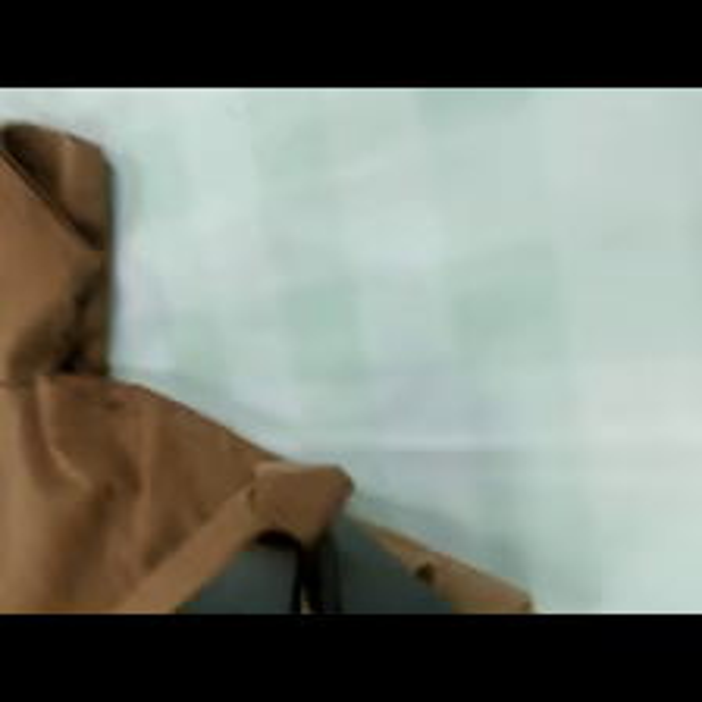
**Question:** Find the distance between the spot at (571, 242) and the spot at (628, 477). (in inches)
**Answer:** Around 3.1 in, point to point.

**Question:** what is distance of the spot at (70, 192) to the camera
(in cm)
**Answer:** About 35.4 cm from the camera.

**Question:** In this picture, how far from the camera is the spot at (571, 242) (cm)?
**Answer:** That's 22.6 cm.

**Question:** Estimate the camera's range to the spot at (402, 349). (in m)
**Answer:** It's about 0.275 m away.

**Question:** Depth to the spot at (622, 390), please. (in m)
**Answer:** About 0.227 m.

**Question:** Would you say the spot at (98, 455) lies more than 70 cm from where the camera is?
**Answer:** no

